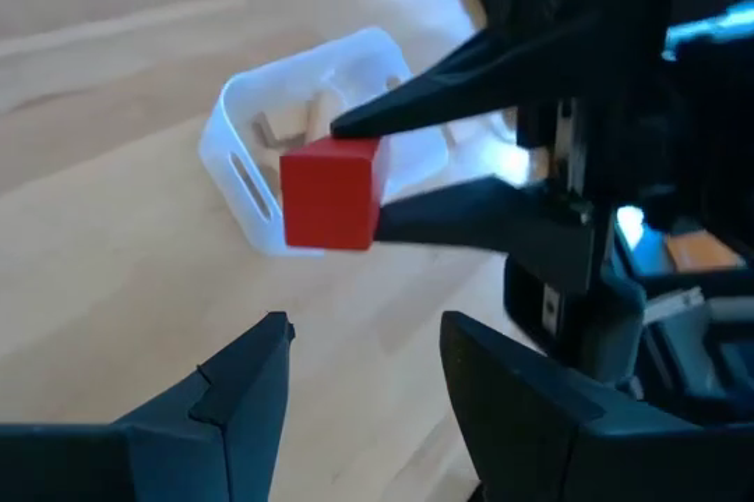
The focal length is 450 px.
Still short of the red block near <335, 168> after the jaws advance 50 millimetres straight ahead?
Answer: Nope
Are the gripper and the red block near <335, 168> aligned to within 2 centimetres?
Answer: Nope
